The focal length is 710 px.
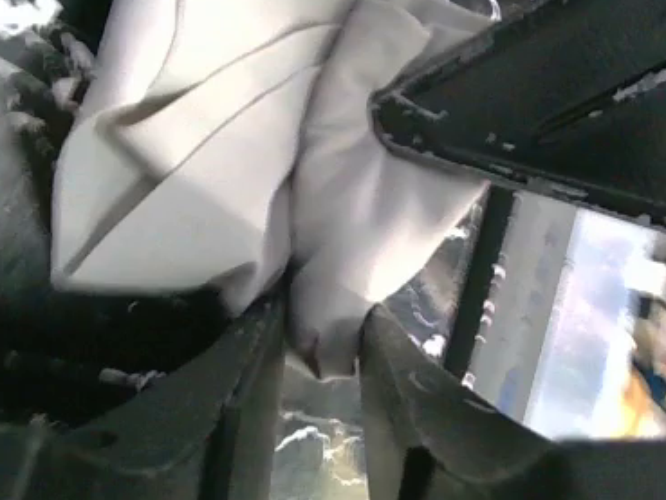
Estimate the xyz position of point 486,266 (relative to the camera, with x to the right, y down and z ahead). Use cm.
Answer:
(6.5, 0.7, 30.2)

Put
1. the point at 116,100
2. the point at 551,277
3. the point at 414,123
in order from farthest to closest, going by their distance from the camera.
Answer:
the point at 551,277
the point at 414,123
the point at 116,100

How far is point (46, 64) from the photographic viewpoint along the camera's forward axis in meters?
0.094

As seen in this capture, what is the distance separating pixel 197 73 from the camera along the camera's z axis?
0.362 ft

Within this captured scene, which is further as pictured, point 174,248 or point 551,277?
point 551,277

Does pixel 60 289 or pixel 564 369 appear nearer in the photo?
pixel 60 289

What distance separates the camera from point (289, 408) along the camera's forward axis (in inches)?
6.79

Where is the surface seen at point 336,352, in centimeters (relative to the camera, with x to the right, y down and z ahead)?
(0.1, 2.1, 14.6)

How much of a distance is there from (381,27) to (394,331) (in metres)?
0.062

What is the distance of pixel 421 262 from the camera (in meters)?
0.153

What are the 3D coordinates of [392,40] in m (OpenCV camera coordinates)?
(0.012, -0.043, 0.143)

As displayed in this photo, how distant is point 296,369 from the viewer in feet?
0.563

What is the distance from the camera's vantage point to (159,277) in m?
0.117

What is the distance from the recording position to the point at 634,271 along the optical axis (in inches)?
28.16

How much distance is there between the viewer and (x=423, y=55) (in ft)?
0.480

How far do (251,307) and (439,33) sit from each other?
0.071 metres

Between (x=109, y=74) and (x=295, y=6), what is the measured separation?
1.73 inches

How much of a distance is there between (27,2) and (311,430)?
0.129 metres

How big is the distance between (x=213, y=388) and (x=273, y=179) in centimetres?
4.9

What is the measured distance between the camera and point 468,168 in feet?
0.477

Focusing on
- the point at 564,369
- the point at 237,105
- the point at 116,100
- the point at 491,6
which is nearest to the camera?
the point at 116,100

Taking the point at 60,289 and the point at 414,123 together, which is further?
the point at 414,123

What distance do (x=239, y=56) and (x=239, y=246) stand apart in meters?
0.034
